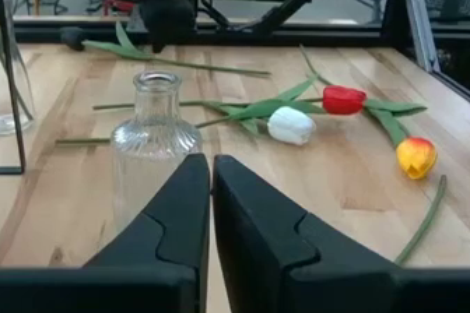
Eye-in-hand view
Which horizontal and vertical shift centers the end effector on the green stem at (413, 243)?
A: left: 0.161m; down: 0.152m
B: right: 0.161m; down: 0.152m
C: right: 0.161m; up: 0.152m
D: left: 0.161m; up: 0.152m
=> B: right: 0.161m; down: 0.152m
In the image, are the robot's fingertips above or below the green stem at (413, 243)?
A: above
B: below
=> A: above
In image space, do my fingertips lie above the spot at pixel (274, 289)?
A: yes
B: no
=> A: yes
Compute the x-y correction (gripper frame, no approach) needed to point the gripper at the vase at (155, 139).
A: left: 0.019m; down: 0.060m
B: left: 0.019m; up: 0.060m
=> A: left: 0.019m; down: 0.060m
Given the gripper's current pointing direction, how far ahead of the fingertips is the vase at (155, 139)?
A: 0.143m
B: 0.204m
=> A: 0.143m
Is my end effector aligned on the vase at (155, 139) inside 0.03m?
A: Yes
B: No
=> B: No
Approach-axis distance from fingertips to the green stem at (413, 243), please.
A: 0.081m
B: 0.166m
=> B: 0.166m
